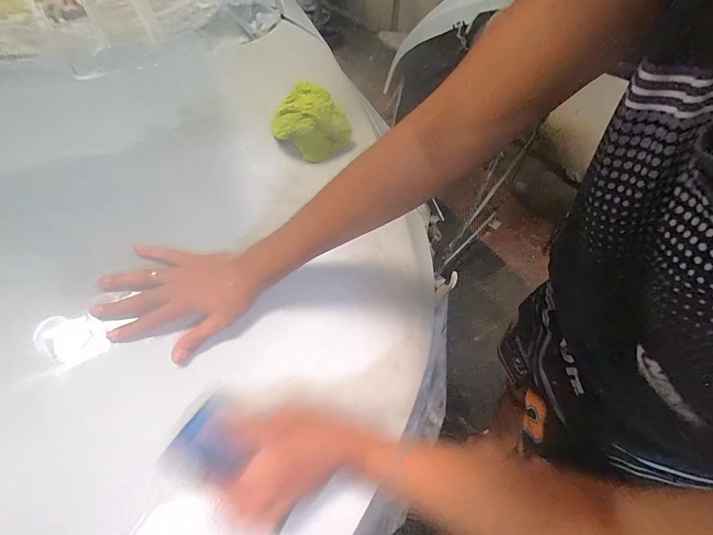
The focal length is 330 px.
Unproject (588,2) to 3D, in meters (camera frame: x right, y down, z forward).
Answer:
(0.151, -0.172, 0.212)

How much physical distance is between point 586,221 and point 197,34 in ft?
2.297

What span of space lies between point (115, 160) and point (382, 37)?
2244 millimetres

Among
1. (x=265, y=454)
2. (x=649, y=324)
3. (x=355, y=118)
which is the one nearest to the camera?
(x=265, y=454)

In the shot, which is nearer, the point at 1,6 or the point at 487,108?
the point at 487,108

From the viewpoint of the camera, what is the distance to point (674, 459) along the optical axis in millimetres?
336

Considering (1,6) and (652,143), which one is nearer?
(652,143)

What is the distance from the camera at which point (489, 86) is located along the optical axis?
25.0 cm

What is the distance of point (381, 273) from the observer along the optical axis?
0.512 m

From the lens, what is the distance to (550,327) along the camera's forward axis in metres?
0.494

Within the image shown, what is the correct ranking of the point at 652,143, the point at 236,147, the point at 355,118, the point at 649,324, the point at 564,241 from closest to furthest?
the point at 652,143, the point at 649,324, the point at 564,241, the point at 236,147, the point at 355,118

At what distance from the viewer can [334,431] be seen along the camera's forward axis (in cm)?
35.6

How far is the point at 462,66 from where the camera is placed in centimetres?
26.6

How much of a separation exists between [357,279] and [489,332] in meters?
1.048

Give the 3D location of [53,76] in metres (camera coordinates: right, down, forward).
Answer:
(-0.479, -0.302, 0.516)

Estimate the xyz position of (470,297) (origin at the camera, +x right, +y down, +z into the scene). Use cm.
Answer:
(51.3, 13.5, 146.7)

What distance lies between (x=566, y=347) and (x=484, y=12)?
0.805 meters

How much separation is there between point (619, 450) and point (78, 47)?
993 millimetres

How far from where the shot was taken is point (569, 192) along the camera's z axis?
151.3 cm

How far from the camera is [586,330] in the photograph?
0.441 m

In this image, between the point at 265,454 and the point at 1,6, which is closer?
the point at 265,454

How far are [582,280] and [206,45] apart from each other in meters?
0.731

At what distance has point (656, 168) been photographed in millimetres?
206
